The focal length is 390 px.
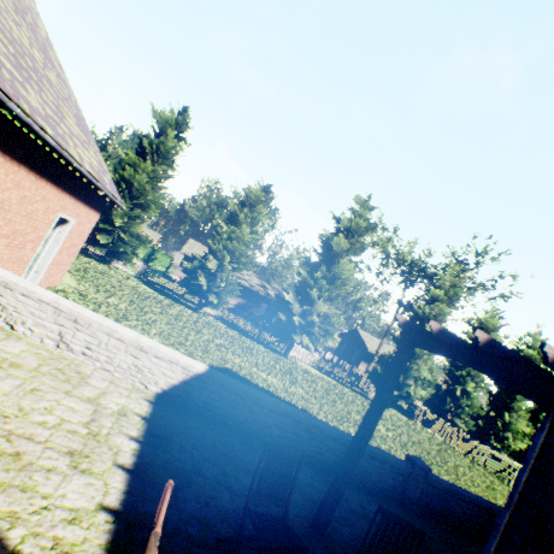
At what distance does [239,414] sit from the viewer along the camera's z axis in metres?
7.62

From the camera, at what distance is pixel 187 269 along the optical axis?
89.3 feet

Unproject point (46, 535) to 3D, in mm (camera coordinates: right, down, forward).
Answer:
(-1809, 2035, 3038)

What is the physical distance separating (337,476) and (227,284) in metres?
22.3

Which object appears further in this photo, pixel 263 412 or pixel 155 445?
pixel 263 412

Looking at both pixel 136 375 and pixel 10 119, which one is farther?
pixel 136 375

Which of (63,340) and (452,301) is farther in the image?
(452,301)

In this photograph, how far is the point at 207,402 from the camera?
295 inches

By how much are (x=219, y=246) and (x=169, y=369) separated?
2009cm

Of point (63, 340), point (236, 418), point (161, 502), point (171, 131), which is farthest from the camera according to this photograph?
point (171, 131)

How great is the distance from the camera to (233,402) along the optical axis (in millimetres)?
7590

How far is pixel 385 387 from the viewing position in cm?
538

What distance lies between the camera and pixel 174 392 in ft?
24.1

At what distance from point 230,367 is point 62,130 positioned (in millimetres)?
8669

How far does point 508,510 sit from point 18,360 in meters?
7.99

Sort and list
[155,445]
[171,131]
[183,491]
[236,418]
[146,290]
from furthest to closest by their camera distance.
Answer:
[171,131], [146,290], [236,418], [155,445], [183,491]

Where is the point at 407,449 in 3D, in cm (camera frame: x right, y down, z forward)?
(540, 714, 1567)

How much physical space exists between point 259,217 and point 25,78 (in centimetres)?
2129

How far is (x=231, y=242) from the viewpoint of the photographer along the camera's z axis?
27355 millimetres

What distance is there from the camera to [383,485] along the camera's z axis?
827 centimetres

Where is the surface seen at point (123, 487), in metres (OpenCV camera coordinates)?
(-1.63, 2.24, 4.10)

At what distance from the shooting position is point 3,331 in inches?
256

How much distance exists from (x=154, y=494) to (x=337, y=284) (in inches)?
981
